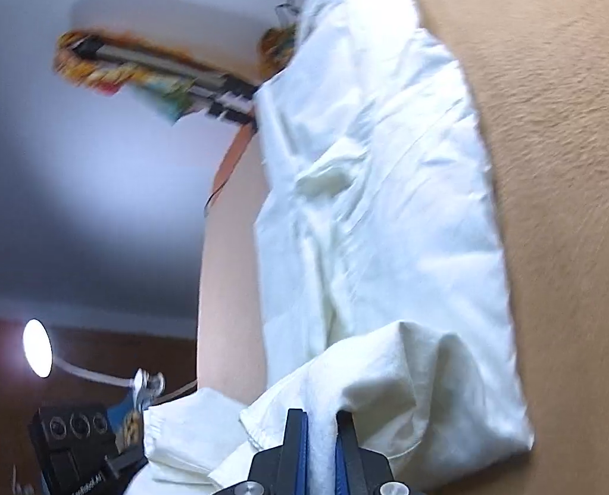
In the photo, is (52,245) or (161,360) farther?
(161,360)

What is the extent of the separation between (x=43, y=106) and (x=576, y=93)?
743 millimetres

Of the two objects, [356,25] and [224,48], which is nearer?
[356,25]

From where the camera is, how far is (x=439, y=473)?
131 millimetres

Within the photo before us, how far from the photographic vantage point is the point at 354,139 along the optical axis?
0.936ft

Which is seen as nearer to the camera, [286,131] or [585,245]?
[585,245]

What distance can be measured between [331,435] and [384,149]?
0.663 feet

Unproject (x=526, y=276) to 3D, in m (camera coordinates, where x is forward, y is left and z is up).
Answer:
(0.146, -0.101, -0.009)

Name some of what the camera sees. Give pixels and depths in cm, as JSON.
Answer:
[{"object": "white garment", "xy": [381, 178], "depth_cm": 24.5}, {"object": "small bright lamp", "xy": [36, 347], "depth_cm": 56.6}]

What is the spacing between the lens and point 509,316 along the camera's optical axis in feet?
0.46

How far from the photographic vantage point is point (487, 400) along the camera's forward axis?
130mm

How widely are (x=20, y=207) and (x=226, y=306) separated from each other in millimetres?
722

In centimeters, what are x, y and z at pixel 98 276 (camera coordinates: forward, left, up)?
(124.1, 78.1, -7.6)

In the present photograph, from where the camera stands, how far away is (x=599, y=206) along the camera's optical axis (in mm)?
119

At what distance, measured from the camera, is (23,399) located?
3.711 feet

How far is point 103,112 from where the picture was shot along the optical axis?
0.57 m

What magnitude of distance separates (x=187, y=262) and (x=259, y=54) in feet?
2.81

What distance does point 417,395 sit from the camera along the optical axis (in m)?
0.12
